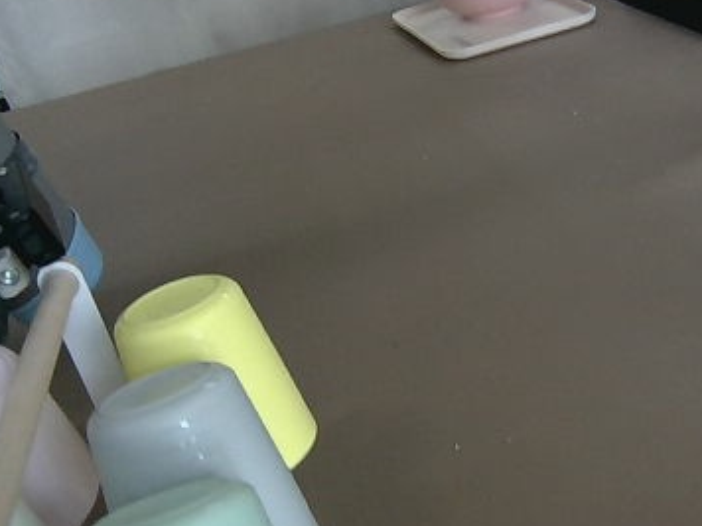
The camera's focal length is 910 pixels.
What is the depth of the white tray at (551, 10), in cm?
124.8
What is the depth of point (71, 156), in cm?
115.7
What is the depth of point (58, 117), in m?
1.345
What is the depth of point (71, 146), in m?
1.201
